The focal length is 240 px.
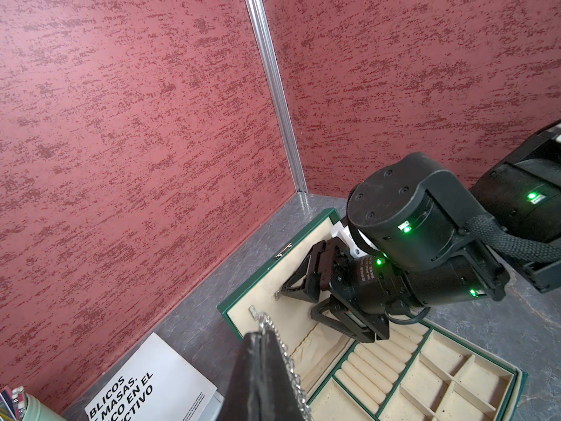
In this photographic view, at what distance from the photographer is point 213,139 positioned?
2.185 feet

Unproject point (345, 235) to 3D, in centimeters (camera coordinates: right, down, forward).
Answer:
(8.4, 3.1, 31.9)

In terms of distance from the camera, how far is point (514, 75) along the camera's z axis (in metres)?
0.492

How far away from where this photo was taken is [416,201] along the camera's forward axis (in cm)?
15.6

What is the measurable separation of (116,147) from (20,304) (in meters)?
0.333

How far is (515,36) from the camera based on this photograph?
46.7 centimetres

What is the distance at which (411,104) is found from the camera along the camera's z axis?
615 mm

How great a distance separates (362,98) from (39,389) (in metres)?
0.983

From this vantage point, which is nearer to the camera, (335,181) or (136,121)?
(136,121)

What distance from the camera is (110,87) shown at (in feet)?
1.509

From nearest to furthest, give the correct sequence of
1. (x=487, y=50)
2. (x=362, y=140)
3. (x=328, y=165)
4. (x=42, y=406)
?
1. (x=42, y=406)
2. (x=487, y=50)
3. (x=362, y=140)
4. (x=328, y=165)

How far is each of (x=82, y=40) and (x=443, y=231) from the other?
62.9cm

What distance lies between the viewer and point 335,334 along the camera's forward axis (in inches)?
15.15

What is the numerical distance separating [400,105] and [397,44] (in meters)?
0.131

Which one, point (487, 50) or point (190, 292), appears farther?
point (190, 292)

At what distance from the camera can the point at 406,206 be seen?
155 mm

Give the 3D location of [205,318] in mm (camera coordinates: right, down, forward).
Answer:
(-183, 242, 555)
